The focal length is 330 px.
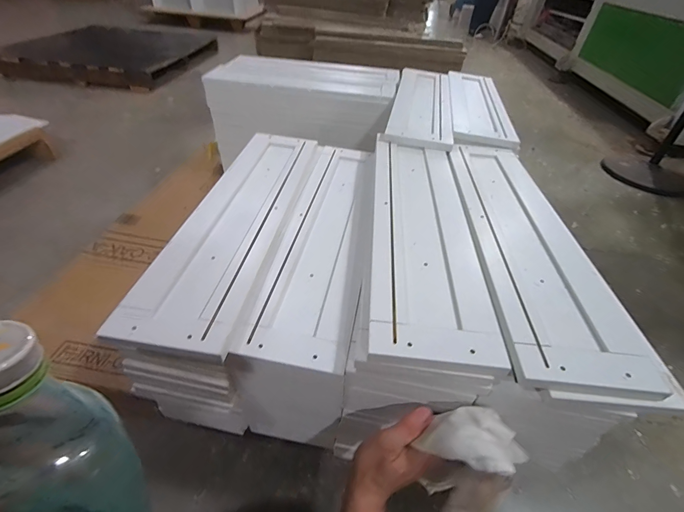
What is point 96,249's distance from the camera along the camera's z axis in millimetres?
822

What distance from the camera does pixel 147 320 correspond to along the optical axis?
0.384m

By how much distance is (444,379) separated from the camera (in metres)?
0.351

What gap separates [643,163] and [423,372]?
6.442 ft

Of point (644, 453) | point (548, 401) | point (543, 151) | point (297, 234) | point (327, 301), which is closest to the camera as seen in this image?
point (548, 401)

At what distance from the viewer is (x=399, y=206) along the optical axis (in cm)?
53.0

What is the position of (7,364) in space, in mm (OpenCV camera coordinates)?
(-126, 41, 126)

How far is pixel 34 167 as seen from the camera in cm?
128.2

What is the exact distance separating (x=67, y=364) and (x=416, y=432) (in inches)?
25.12

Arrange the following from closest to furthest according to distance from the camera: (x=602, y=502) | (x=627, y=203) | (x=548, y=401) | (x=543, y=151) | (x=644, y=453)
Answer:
(x=548, y=401) < (x=602, y=502) < (x=644, y=453) < (x=627, y=203) < (x=543, y=151)

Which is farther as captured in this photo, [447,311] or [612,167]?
[612,167]

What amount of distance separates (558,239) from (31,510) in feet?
2.053

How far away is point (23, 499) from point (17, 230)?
1183mm

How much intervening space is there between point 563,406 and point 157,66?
2.481 m

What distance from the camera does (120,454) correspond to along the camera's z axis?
0.602 ft

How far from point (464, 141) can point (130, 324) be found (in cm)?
68.7

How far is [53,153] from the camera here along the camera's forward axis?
1.313 meters

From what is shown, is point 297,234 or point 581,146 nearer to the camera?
point 297,234

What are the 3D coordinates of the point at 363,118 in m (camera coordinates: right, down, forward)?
(0.062, -0.391, 0.948)

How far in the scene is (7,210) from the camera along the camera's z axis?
3.581 ft

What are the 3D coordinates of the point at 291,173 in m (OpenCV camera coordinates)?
(-0.096, -0.159, 0.640)

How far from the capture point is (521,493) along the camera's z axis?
2.119 feet

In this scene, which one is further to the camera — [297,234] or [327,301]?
[297,234]
